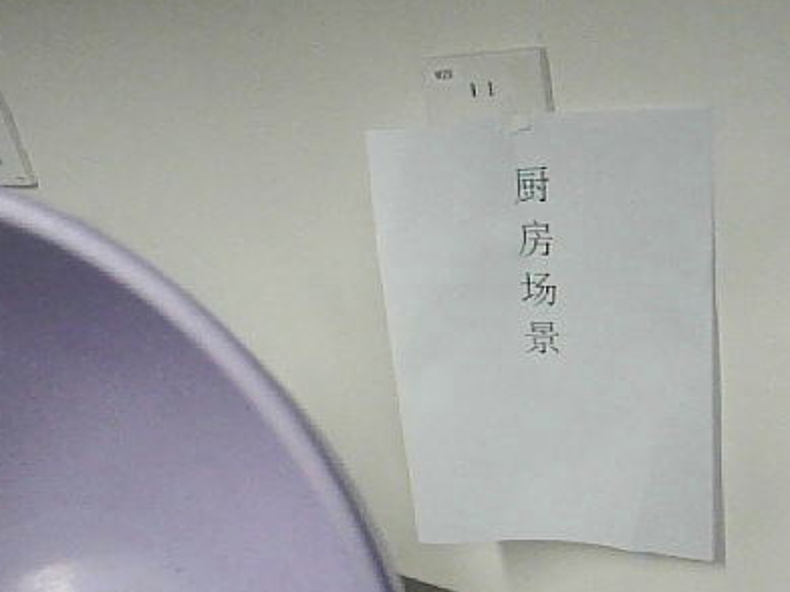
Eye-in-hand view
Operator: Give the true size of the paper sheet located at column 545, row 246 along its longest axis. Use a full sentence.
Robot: The real-world length of the paper sheet located at column 545, row 246 comes to approximately 29.6 centimeters.
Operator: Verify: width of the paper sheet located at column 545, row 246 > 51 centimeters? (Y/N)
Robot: N.
